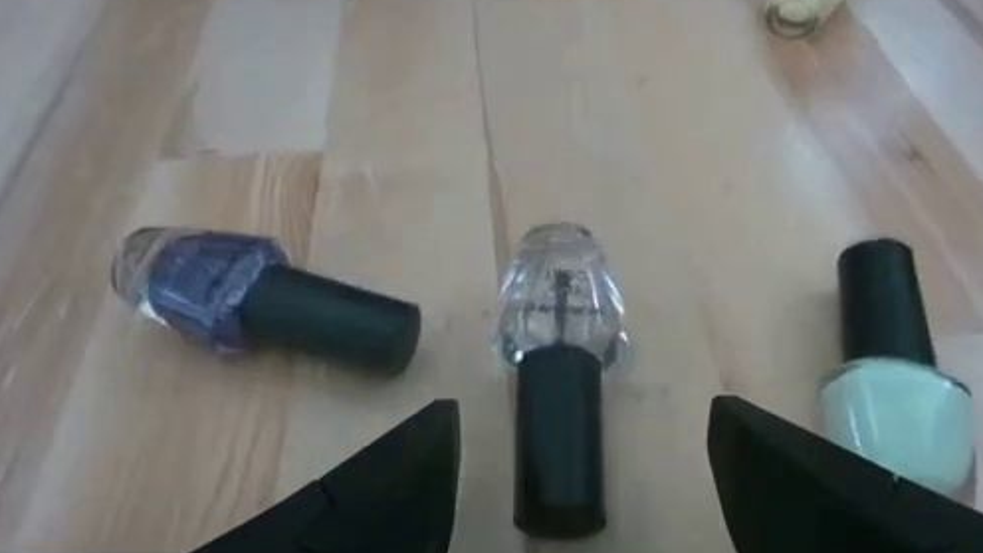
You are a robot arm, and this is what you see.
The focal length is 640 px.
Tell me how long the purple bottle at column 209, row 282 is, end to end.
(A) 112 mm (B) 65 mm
(B)
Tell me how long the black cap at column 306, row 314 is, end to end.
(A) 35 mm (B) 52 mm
(A)
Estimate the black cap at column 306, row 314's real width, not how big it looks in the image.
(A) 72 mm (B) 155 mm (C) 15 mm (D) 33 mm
(C)
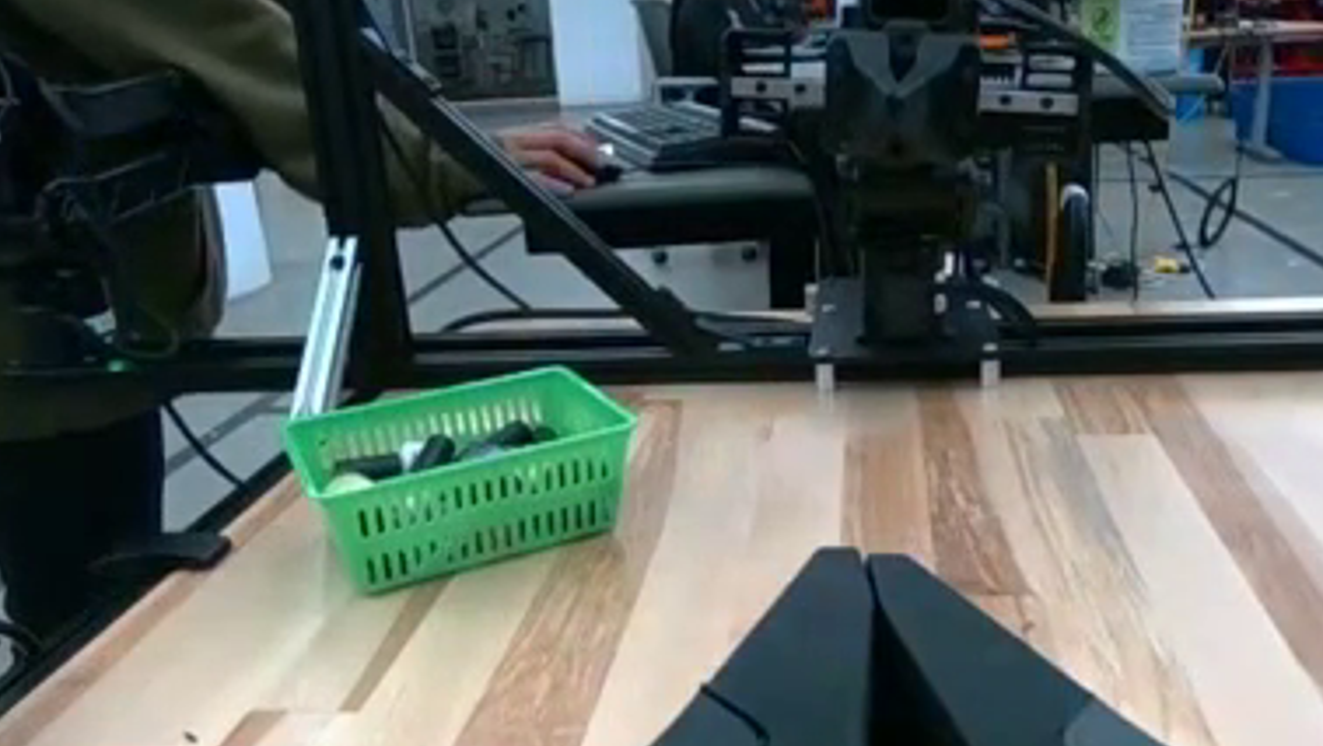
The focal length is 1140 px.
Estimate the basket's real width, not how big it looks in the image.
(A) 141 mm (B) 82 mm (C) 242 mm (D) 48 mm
(A)
